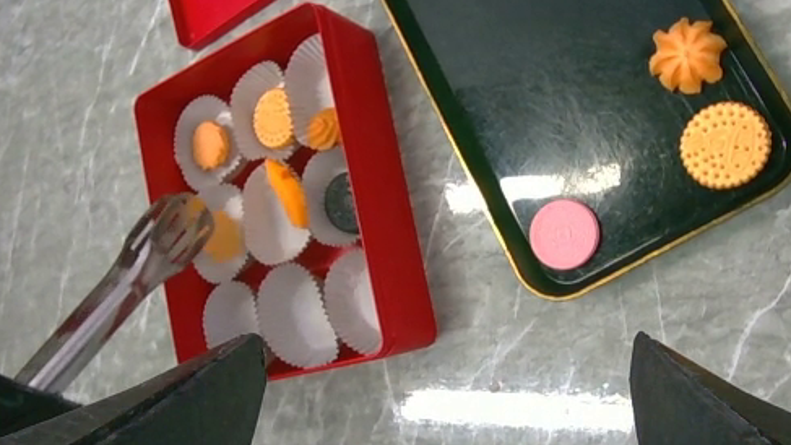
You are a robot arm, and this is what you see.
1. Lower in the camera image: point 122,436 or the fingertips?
Point 122,436
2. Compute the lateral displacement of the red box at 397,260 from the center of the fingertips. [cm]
Left: 4.3 centimeters
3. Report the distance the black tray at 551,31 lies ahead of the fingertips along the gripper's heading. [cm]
Around 30.6 centimeters
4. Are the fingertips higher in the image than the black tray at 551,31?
No
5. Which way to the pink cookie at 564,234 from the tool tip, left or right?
Right
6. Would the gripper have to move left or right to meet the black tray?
Right
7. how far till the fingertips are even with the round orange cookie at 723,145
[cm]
Around 20.4 centimeters
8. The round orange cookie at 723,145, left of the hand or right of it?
Right
